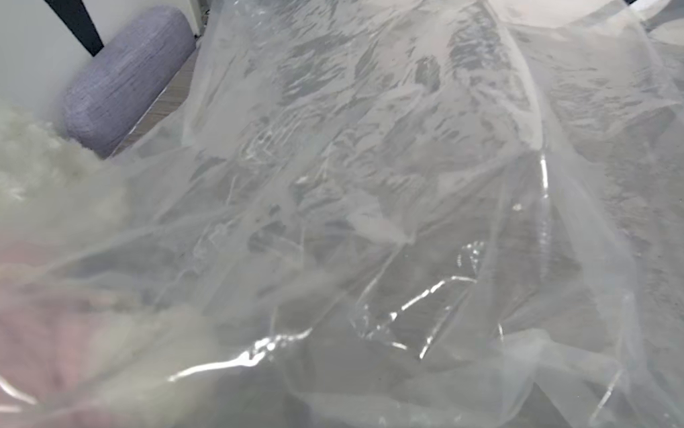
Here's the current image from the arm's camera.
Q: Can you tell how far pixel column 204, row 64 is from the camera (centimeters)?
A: 40.6 centimeters or so.
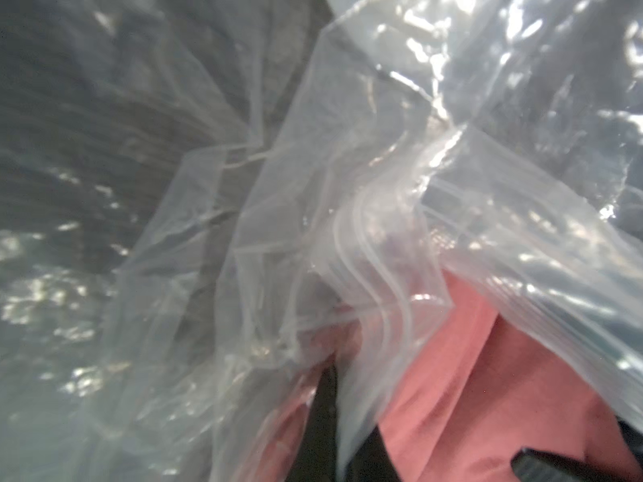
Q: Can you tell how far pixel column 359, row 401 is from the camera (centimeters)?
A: 7.6 centimeters or so.
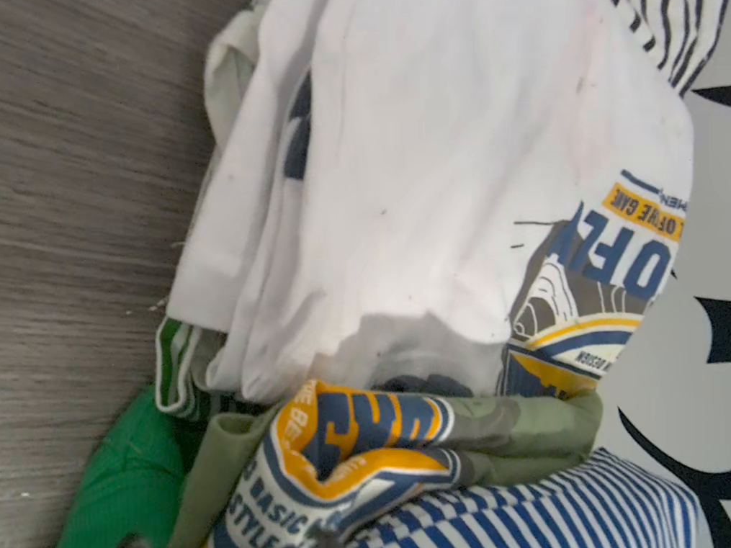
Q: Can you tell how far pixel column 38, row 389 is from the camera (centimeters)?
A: 12.3 centimeters or so.
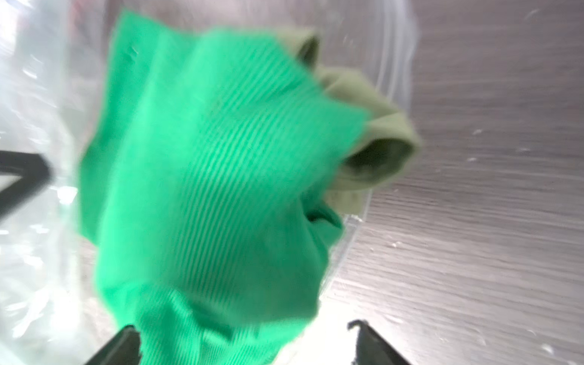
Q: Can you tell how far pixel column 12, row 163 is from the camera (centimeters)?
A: 12.2 centimeters or so.
